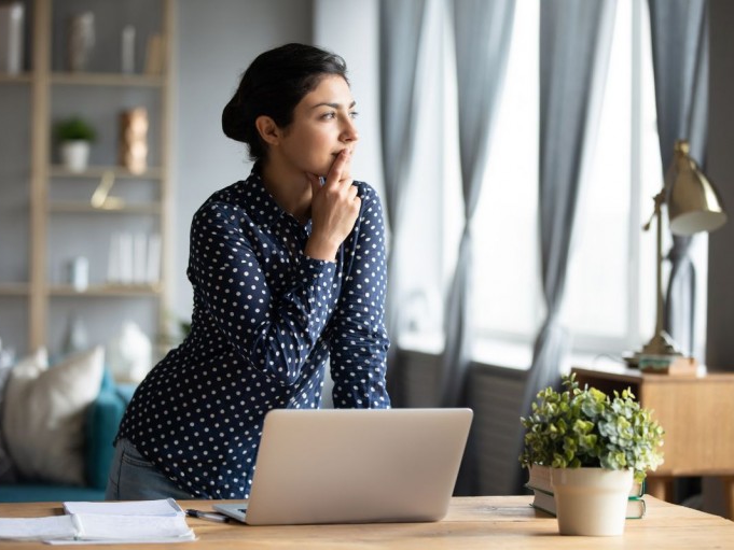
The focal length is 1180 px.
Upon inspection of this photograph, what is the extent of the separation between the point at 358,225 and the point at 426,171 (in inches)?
158

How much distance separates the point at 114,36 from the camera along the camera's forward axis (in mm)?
6445

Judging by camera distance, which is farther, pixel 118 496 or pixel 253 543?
pixel 118 496

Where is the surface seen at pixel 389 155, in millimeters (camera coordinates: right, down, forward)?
(112, -591, 5812)

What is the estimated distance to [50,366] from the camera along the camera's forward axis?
4521 mm

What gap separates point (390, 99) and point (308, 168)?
3.85m

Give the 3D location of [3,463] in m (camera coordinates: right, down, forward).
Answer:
(-1.32, 0.69, 4.31)

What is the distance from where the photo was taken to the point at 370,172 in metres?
6.31

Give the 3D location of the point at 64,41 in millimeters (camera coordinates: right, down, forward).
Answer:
(-1638, -1265, 6386)

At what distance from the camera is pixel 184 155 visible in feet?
21.4

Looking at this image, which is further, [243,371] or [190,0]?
[190,0]

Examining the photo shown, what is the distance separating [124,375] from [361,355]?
166 inches

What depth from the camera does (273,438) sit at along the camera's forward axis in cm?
169

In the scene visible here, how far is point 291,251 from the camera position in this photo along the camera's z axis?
83.8 inches

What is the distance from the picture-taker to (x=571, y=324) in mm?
4870

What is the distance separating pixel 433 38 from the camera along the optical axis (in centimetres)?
589

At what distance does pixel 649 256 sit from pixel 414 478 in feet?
9.00

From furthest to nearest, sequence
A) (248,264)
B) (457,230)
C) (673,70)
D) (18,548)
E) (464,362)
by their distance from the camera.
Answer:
(457,230) > (464,362) > (673,70) > (248,264) > (18,548)

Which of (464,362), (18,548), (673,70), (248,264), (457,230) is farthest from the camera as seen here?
(457,230)

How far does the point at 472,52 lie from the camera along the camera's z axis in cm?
491

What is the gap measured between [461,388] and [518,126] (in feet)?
4.12

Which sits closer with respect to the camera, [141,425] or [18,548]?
[18,548]

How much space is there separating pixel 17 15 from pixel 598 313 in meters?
3.44
